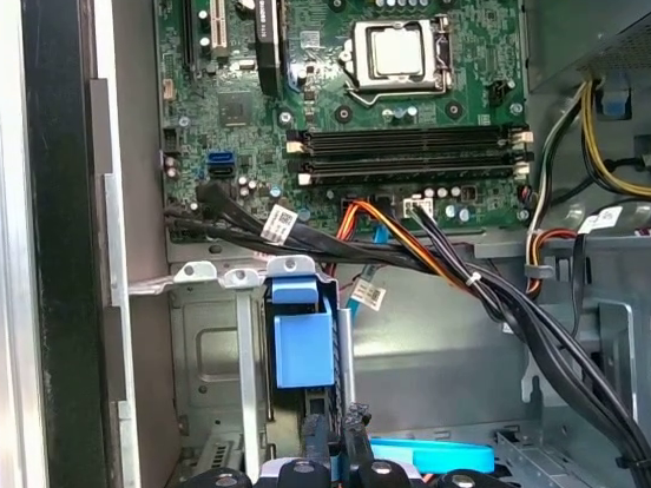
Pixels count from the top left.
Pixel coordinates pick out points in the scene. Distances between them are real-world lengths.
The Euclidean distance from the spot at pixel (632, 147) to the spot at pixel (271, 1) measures 10.7 inches.
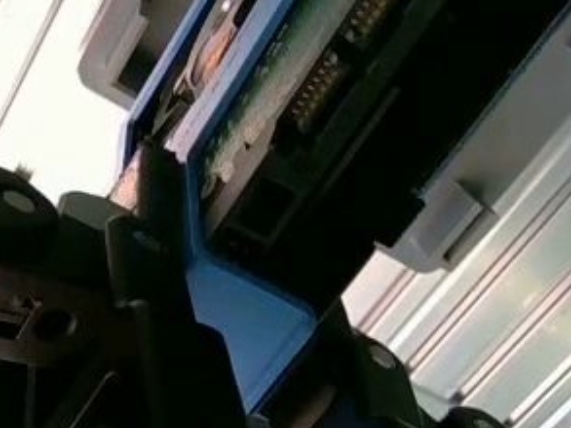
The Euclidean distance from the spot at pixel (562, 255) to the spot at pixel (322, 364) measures 12.8 inches.
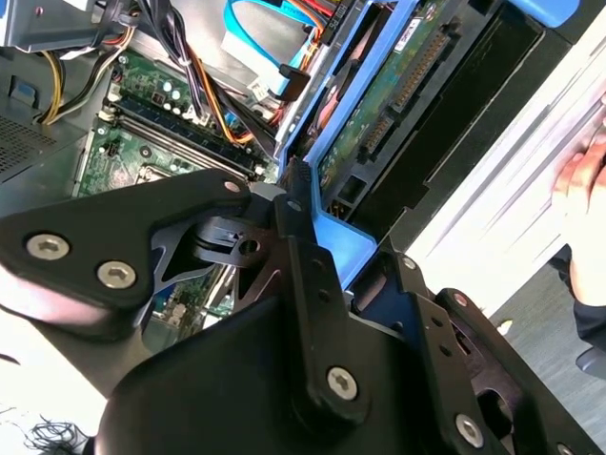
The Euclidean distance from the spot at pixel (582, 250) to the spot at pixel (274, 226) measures 17.0 inches.
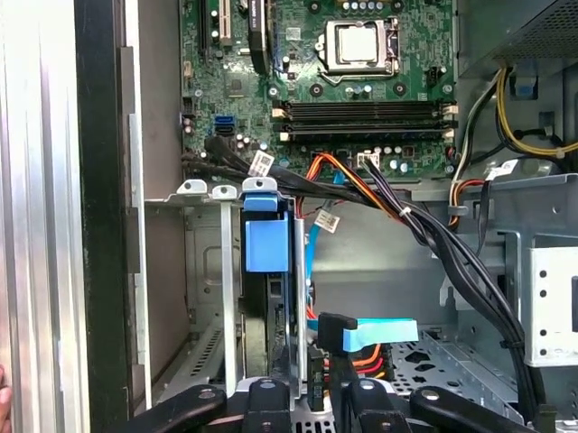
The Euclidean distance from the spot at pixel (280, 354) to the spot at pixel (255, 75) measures 9.4 inches.
